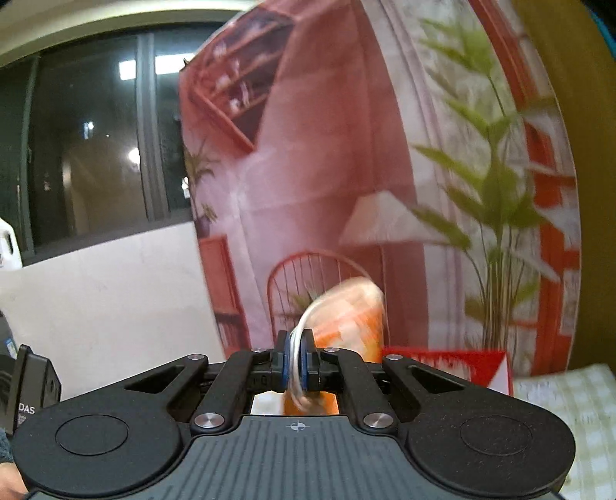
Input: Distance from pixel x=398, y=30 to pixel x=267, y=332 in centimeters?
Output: 100.9 cm.
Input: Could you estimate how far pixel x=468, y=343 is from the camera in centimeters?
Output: 57.9 cm.
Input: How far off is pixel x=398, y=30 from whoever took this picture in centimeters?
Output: 48.4 cm.
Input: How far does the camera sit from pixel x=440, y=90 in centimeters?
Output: 48.4 cm.
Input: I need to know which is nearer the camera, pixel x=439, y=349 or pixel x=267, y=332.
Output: Pixel x=439, y=349.
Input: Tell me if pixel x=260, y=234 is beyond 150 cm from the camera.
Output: Nope.
